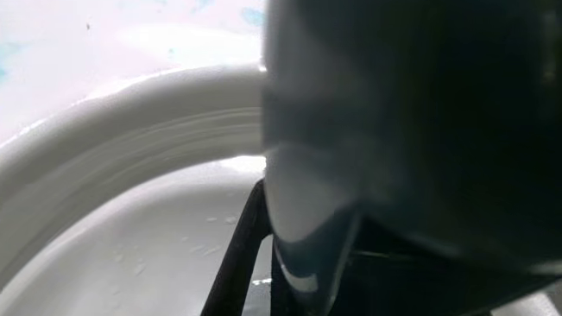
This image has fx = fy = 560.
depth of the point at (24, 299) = 9 inches.
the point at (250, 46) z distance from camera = 8 inches.
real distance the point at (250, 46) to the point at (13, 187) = 4 inches.
